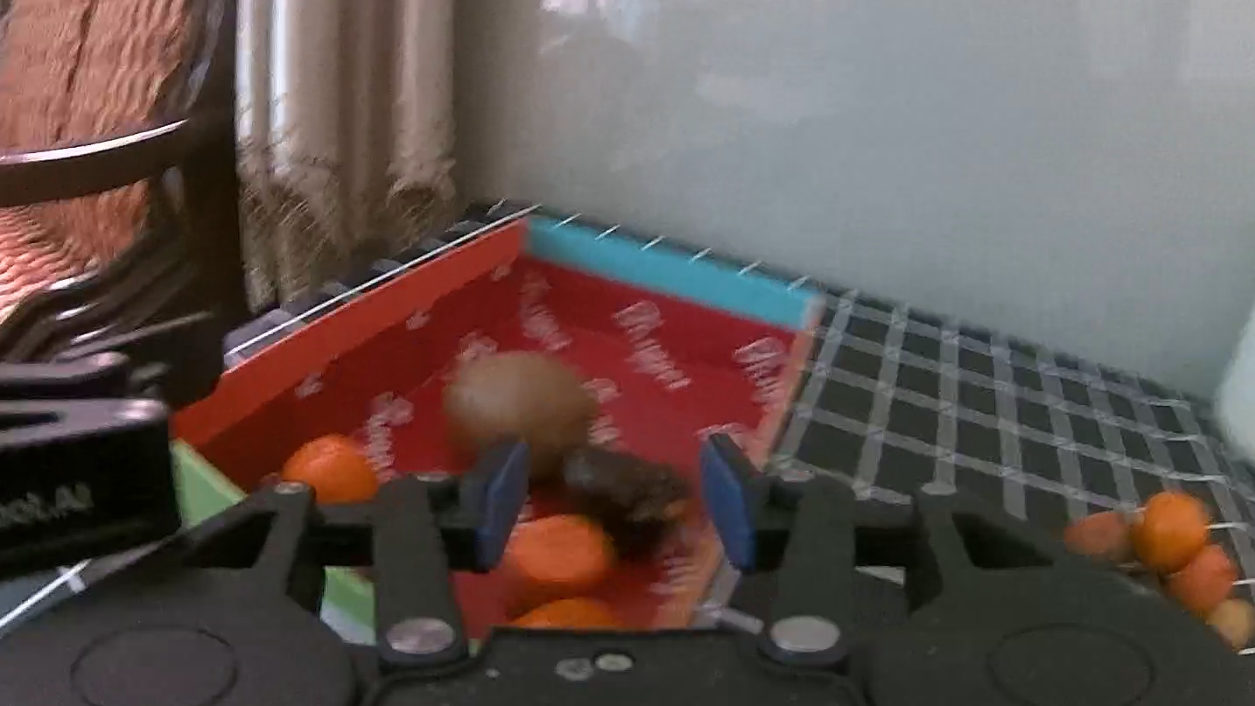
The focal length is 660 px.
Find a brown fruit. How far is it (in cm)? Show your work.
Position in the image: (530, 397)
Opposite edges: (447, 384), (588, 433)
Size in pixels = sqrt((588 - 447)^2 + (433 - 384)^2) = 149 px
Physical size: about 5.7 cm
Depth = focal length * physical size / size in pixels = 660 * 5.7 / 149 = 25.2 cm
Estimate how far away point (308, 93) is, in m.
0.492
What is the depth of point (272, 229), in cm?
54.2
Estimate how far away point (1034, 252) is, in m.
0.398
